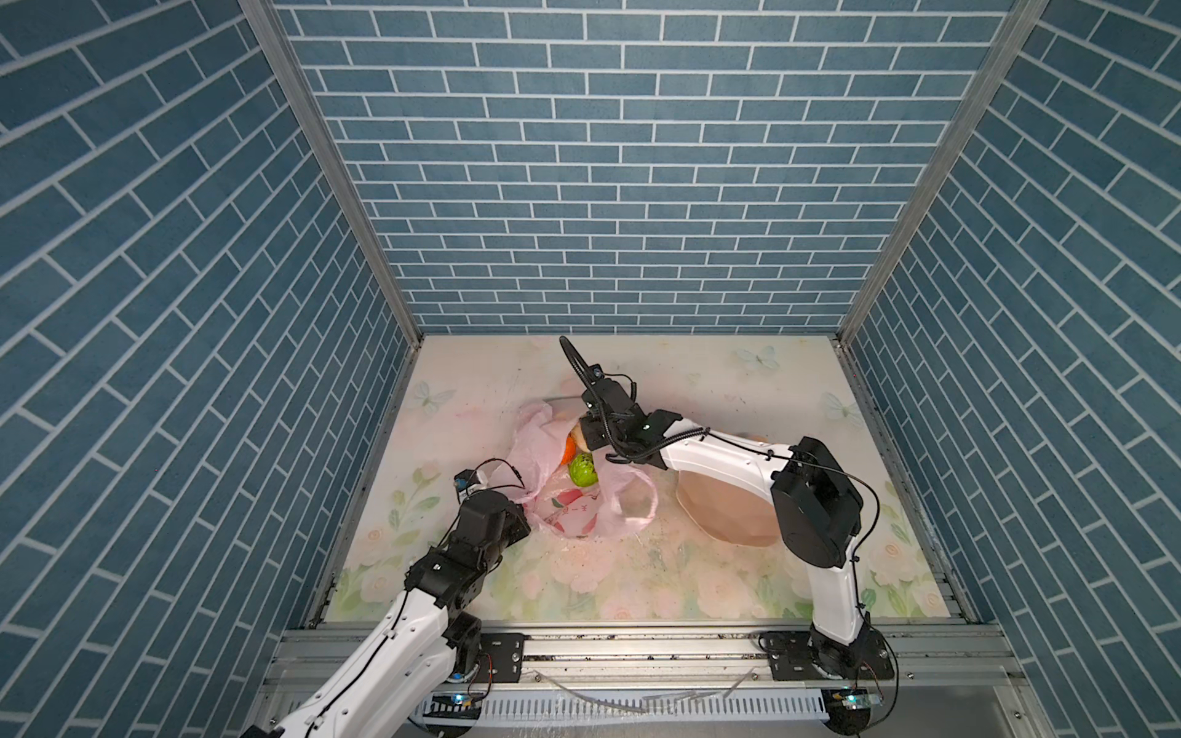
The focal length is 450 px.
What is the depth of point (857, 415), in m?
1.08
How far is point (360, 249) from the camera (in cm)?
102.3
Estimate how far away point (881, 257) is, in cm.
107.8
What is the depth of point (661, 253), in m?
1.07
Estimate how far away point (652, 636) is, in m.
0.79
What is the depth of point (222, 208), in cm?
65.4
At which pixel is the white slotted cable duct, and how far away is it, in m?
(525, 705), 0.715 m
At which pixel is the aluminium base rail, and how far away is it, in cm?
(558, 659), 76.3 cm
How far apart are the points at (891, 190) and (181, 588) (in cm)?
138.0
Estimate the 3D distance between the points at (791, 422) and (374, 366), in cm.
99.9
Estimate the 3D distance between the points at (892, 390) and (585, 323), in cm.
78.3
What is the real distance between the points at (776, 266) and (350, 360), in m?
1.00
